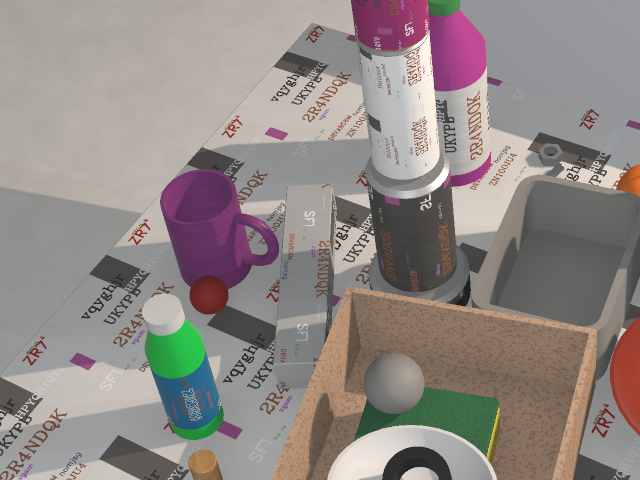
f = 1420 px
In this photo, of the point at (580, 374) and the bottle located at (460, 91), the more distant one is the bottle located at (460, 91).
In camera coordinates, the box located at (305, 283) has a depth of 1202 mm.
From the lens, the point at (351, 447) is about 1048 mm away.
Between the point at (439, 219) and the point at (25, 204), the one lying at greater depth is the point at (25, 204).
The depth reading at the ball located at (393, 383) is 1061 mm.
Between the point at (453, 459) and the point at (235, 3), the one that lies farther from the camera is the point at (235, 3).
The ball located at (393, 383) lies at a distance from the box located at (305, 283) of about 172 mm.
